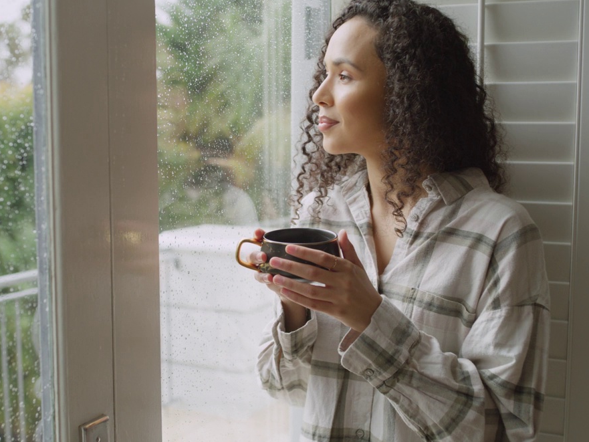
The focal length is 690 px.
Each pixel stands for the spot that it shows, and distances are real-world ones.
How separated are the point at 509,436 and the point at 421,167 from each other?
442mm

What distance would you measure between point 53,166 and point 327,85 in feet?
1.80

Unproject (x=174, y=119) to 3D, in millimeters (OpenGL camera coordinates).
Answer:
(-185, 157, -1049)

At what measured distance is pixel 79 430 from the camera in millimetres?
823

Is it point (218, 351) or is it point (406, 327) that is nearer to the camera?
point (406, 327)

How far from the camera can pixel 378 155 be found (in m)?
1.19

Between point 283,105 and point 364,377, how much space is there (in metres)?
0.65

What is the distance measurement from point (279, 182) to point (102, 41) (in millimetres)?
673

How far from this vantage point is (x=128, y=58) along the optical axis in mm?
871

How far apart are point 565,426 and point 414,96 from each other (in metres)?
0.72

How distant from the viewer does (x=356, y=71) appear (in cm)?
116

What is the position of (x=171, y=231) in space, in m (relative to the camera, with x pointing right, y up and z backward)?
(-0.19, -0.02, -1.06)

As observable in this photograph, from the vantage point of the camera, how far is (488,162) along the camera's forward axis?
1.26 metres

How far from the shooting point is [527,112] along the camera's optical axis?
1.38 metres

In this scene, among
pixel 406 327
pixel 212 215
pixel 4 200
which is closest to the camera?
pixel 4 200

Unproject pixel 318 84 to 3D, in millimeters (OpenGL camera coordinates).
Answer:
(46, 264, -1334)

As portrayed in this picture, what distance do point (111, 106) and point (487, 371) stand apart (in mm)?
644

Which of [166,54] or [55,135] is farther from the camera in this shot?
[166,54]

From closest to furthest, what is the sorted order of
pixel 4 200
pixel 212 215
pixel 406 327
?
pixel 4 200 → pixel 406 327 → pixel 212 215

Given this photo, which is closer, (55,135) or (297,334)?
(55,135)

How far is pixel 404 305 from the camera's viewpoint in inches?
43.9

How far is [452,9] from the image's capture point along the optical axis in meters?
1.44

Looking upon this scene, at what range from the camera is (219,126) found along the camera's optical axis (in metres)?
1.18
